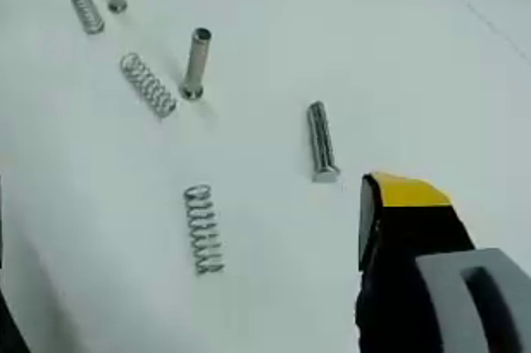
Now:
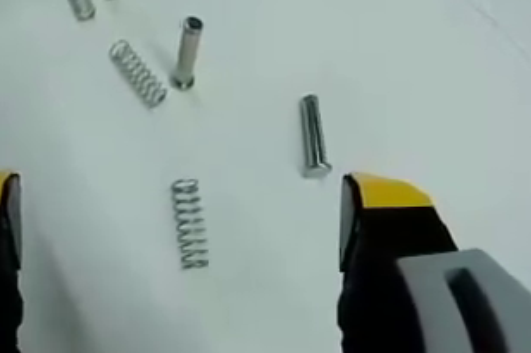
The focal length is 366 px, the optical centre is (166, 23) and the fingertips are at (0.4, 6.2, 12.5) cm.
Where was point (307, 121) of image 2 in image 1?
[314, 127]
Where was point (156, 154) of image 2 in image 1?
[166, 163]
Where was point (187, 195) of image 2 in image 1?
[200, 201]
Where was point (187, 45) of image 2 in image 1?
[196, 56]
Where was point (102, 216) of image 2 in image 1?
[115, 225]
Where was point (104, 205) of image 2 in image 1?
[116, 214]
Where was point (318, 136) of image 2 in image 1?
[325, 142]
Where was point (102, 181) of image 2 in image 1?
[114, 191]
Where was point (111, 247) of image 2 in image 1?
[124, 255]
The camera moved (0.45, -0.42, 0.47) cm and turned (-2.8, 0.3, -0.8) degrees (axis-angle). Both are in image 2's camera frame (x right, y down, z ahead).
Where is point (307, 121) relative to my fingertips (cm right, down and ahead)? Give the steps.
Same point in image 1: (314, 127)
Lens distortion: too large to triangulate
Depth by eye ≈ 22.8 cm
Right of the camera ≈ 9.5 cm
Down from the camera ≈ 6.6 cm
From the fingertips = (right, down, depth) - fingertips = (9.5, 6.6, 22.8) - (0.4, 6.2, 12.5) = (9.1, 0.4, 10.3) cm
If I closed now, would that point be between the fingertips? no
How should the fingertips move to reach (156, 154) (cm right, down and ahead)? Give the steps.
Same point in image 1: (166, 163)
Lens distortion: too large to triangulate
Depth by eye ≈ 21.2 cm
Right of the camera ≈ -0.6 cm
Down from the camera ≈ 8.0 cm
From the fingertips = (right, down, depth) - fingertips = (-0.6, 8.0, 21.2) - (0.4, 6.2, 12.5) = (-1.0, 1.8, 8.7) cm
If I closed now, would that point be between the fingertips? no
